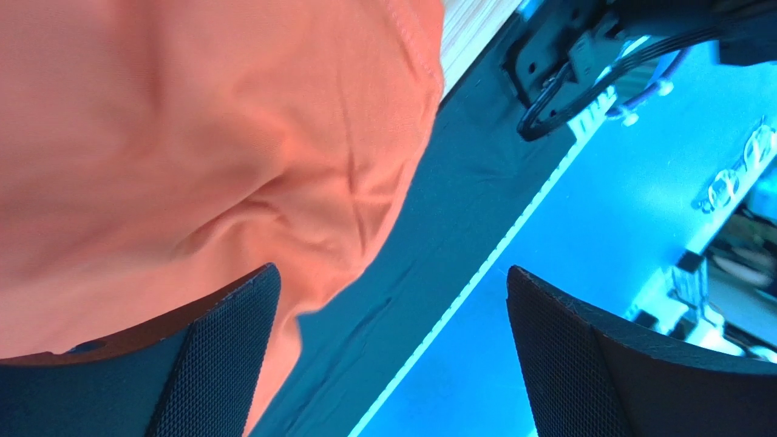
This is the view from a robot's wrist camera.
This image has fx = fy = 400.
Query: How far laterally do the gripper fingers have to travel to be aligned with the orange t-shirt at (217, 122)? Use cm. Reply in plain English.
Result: The side offset from the fingertips to the orange t-shirt at (217, 122) works out to 7.1 centimetres to the left.
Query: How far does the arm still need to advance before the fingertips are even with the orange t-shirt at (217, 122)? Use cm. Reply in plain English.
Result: In the pointing direction, the distance still to close between the jaws and the orange t-shirt at (217, 122) is 5.1 centimetres.
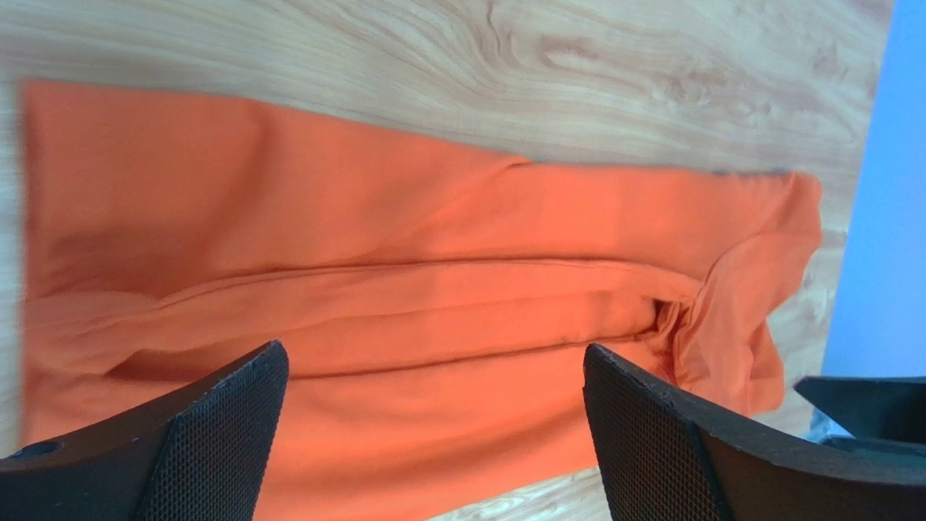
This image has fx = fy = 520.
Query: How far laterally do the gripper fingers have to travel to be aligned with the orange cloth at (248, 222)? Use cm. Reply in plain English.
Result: The side offset from the fingertips to the orange cloth at (248, 222) works out to 7.8 centimetres to the left.
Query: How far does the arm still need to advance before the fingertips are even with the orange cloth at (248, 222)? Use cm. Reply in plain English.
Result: In the pointing direction, the distance still to close between the jaws and the orange cloth at (248, 222) is 7.6 centimetres.
